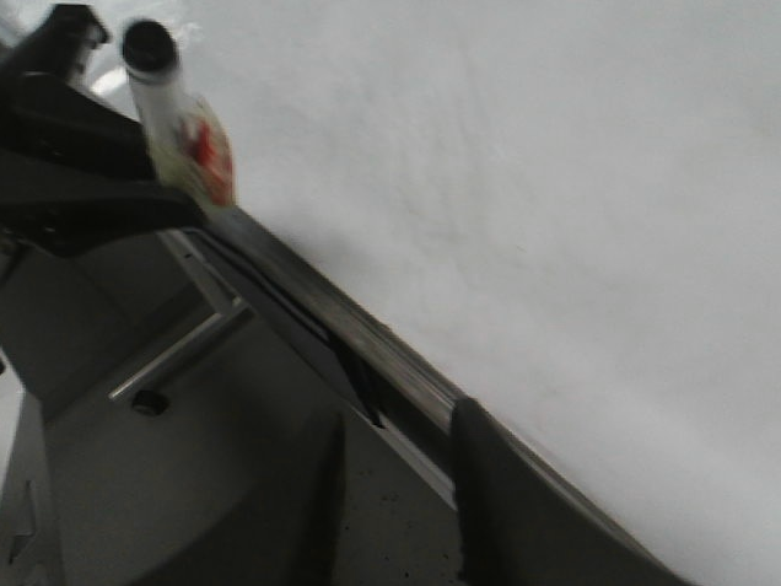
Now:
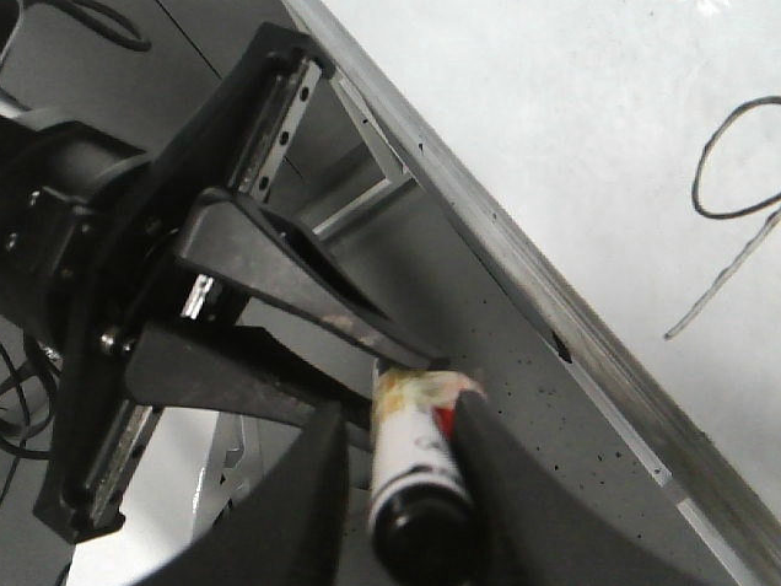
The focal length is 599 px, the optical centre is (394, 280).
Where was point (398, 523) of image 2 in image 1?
moved
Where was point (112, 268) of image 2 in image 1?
out of view
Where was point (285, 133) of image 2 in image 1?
moved
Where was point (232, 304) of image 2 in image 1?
moved
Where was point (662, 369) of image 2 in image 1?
[352, 286]
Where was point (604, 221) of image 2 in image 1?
[304, 192]
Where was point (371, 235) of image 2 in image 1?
[205, 371]
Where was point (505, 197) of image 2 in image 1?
[243, 198]
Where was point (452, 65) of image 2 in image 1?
hidden
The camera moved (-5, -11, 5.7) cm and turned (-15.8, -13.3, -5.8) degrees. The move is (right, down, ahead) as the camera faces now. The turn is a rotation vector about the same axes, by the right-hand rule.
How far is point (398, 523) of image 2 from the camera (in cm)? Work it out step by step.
Same point in image 1: it moved, so can't triangulate
Estimated depth ≈ 8.1 cm
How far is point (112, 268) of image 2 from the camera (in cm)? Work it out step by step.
Same point in image 1: out of view, so can't triangulate
Estimated depth ≈ 15.9 cm
